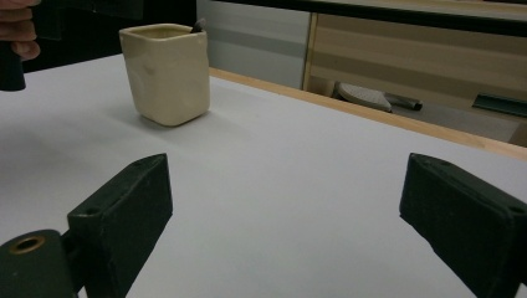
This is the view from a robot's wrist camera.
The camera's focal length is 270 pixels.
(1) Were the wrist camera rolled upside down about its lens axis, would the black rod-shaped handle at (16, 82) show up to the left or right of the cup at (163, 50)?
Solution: Right
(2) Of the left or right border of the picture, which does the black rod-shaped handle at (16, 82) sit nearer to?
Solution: Left
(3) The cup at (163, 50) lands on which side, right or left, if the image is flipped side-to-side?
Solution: Right
